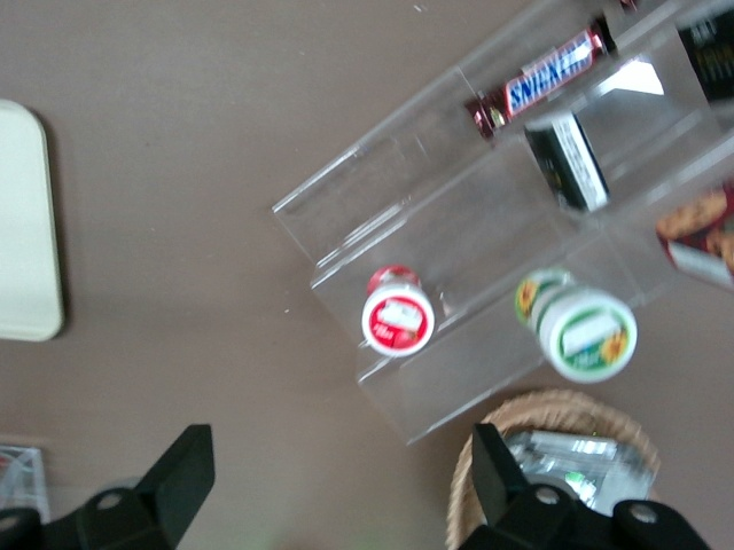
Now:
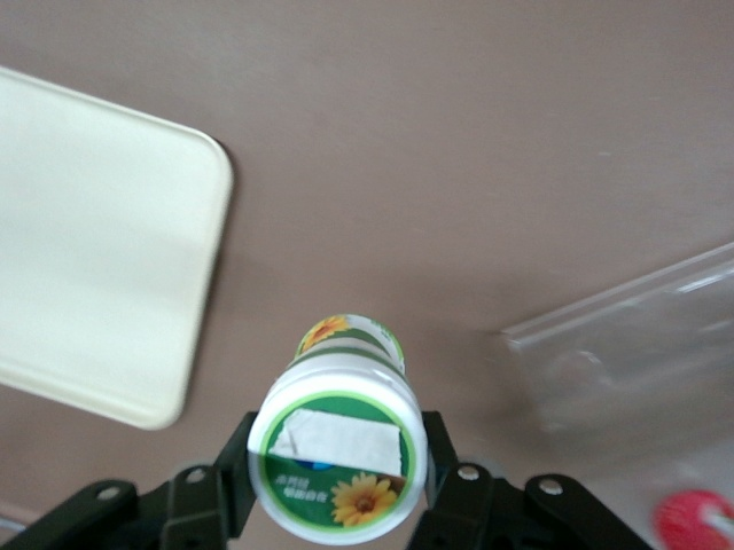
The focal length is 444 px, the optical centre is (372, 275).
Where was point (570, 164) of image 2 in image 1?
[281, 65]
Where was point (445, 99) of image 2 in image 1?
[178, 38]
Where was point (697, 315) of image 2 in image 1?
[409, 158]
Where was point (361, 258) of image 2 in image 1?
[157, 172]
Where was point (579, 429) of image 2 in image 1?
[355, 266]
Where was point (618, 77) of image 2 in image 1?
out of view
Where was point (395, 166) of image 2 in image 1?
[159, 97]
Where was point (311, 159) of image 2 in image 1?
[99, 106]
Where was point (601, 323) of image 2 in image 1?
[342, 180]
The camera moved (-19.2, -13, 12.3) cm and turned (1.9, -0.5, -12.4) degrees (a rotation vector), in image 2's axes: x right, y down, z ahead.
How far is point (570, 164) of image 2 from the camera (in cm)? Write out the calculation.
Match in image 1: (281, 65)
Lens distortion: small
With the camera's turn undone = (281, 65) rotated by (-1.9, 0.5, 12.4) degrees = (331, 69)
Parallax in x = 331 - 570 = -239 px
Pixels from centre = 331 - 372 = -41 px
Depth = (focal length * move right - pixels from centre * move ahead) / parallax = (444 * (-19.2) - (-41) * 12.3) / (-239) = (-8524.8 - (-504.3)) / (-239) = -8020.5 / (-239) = 33.6 cm
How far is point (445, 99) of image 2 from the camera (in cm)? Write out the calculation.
Match in image 1: (178, 38)
Lens distortion: small
With the camera's turn undone = (178, 38) rotated by (-1.9, 0.5, 12.4) degrees = (239, 23)
Parallax in x = 239 - 445 = -206 px
Pixels from centre = 239 - 372 = -133 px
Depth = (focal length * move right - pixels from centre * move ahead) / parallax = (444 * (-19.2) - (-133) * 12.3) / (-206) = (-8524.8 - (-1635.9)) / (-206) = -6888.9 / (-206) = 33.4 cm
